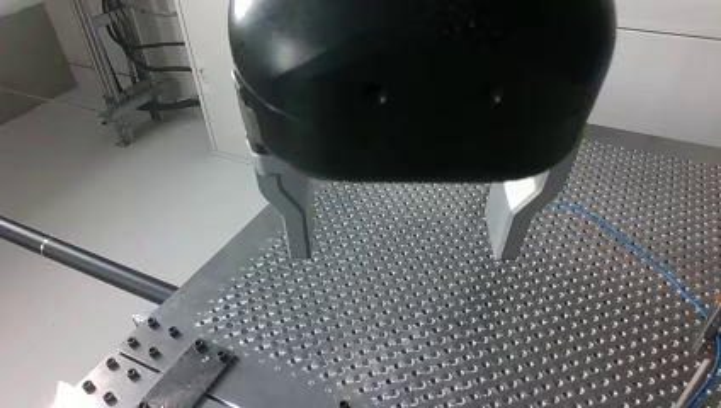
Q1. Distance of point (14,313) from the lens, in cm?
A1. It's roughly 154.7 cm from the lens.

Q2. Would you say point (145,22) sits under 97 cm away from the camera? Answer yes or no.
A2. No

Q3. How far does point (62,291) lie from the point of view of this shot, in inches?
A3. Depth: 63.5 in.

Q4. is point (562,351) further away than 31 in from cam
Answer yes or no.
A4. No

